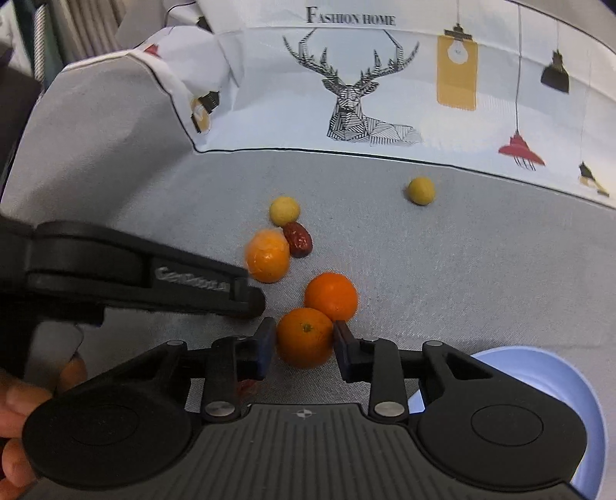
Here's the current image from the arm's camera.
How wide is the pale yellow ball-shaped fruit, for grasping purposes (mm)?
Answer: 29
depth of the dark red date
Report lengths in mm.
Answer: 233
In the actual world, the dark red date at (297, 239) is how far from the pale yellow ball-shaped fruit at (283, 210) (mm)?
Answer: 32
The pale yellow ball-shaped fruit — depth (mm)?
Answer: 249
